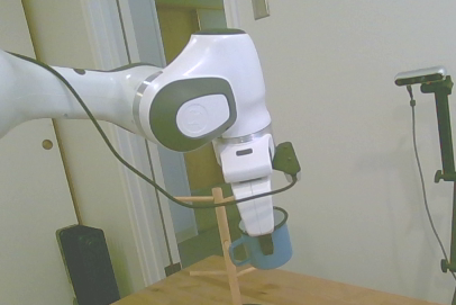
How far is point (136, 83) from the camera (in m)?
0.54
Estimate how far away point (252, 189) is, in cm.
56.9
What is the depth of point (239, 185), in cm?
57.3
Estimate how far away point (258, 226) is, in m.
0.58
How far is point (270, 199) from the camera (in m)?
0.57
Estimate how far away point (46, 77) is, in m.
0.51
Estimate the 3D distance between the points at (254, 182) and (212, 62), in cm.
15.5
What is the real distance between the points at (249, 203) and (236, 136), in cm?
8.9
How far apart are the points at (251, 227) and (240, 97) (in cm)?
16.8
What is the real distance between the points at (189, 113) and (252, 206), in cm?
14.3
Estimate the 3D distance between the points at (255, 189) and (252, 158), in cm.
4.1
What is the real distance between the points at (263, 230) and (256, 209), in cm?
3.1
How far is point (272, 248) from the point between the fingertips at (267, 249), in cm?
1.3
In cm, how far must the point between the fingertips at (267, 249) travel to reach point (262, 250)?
1.4
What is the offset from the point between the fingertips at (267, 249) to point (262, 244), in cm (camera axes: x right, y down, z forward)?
-0.8, -0.9, -1.9
